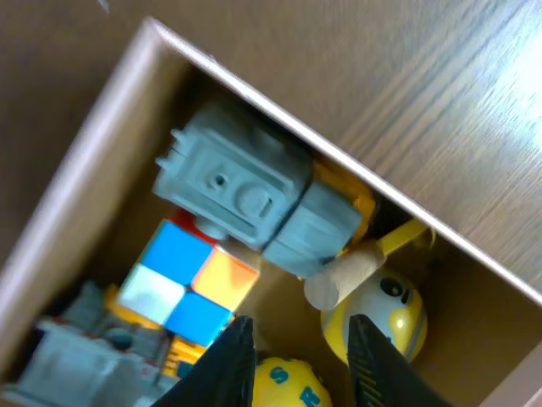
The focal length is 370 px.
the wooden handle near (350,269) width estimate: 1.4 cm
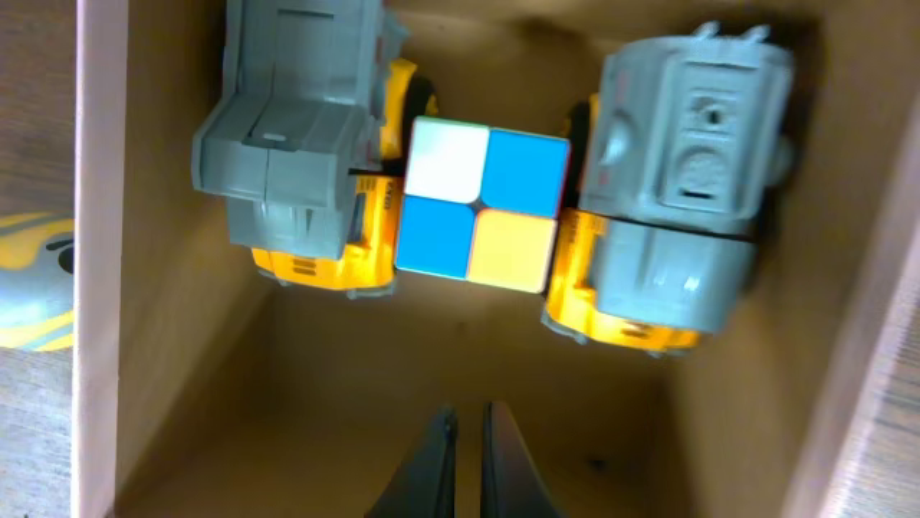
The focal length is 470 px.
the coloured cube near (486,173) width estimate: 4.9 cm
